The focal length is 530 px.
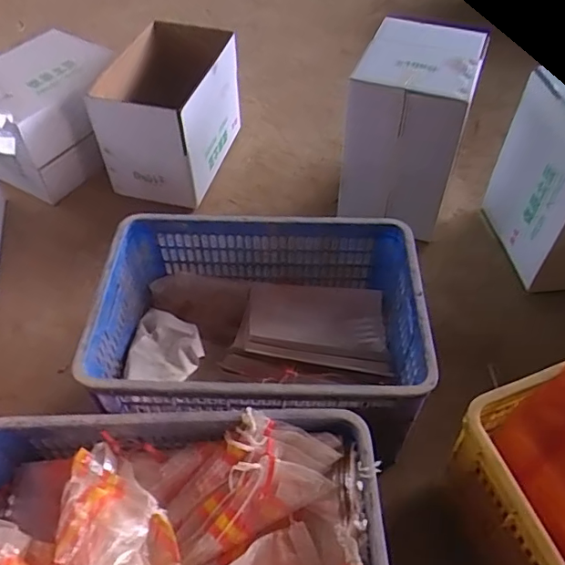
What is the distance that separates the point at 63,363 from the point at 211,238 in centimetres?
41.2

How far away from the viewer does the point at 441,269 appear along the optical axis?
129.6 cm

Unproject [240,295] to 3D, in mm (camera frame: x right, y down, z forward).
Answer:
(-85, 26, 1055)

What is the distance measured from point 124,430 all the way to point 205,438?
0.109m

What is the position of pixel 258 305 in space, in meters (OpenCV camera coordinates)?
(-0.048, 0.046, 1.044)

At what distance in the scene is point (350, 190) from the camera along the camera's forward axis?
139.1 cm

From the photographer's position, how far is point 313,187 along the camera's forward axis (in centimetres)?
144.9

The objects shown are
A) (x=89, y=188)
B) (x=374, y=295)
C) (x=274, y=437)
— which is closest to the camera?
(x=274, y=437)

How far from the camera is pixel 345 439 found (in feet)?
2.314

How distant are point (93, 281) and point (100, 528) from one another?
2.247 feet

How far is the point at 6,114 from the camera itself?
46.78 inches

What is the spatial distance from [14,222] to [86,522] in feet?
3.246

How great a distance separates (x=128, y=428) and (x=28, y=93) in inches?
36.36

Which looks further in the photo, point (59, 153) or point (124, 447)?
point (59, 153)

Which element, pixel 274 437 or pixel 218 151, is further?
pixel 218 151

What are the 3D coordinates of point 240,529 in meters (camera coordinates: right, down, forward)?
(-0.052, 0.304, 0.652)

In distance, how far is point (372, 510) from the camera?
630 millimetres

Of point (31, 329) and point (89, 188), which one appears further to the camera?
point (89, 188)

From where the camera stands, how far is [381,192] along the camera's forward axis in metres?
1.336

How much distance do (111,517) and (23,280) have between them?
80.2 centimetres

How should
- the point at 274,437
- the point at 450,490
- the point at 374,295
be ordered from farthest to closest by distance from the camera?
the point at 374,295
the point at 450,490
the point at 274,437

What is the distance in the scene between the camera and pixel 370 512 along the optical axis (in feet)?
2.064

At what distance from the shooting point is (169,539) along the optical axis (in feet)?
2.111
